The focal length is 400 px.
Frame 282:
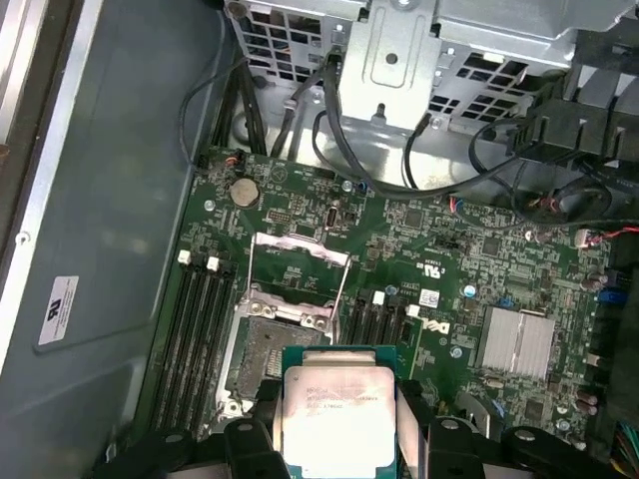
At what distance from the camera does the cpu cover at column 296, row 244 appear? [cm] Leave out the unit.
28.4
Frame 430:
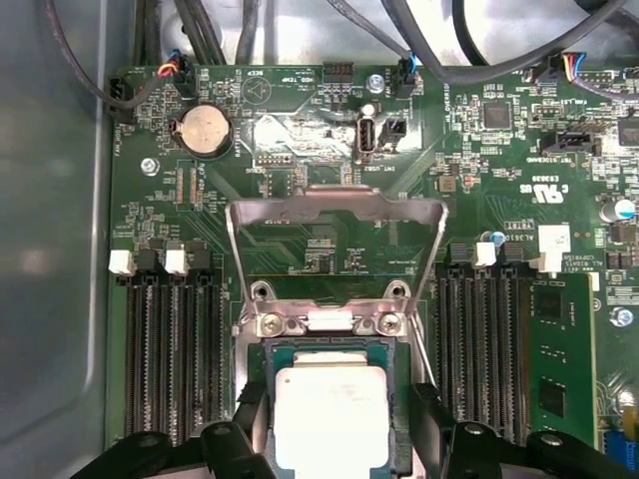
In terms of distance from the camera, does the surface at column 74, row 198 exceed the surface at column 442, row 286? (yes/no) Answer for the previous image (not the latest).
No.
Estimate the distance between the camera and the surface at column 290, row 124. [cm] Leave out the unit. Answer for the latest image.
16.6
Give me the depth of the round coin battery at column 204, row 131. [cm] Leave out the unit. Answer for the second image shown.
15.9
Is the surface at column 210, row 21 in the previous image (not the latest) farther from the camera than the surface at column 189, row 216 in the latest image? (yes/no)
Yes.
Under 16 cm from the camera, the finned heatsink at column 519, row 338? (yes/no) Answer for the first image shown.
No.
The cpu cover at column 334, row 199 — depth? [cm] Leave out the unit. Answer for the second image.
16.2
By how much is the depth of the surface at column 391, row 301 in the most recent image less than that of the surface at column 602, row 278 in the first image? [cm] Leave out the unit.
10.9
